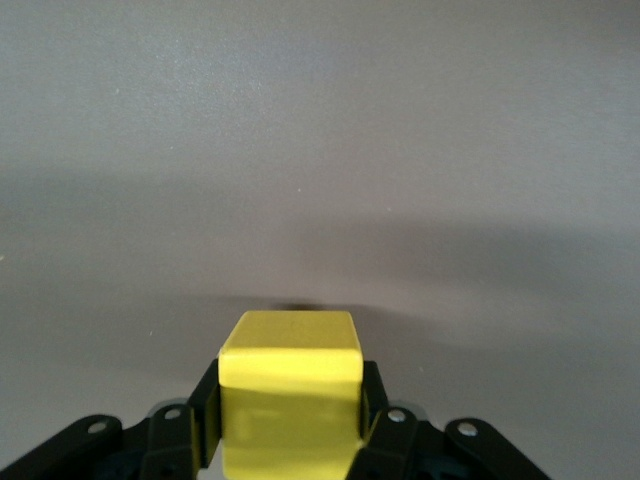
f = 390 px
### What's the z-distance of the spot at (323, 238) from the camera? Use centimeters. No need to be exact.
20 cm

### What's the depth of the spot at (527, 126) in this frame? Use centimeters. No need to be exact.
18 cm

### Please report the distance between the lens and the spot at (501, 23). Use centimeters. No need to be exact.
17 cm

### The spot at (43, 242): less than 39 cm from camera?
yes

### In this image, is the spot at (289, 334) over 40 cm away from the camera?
no

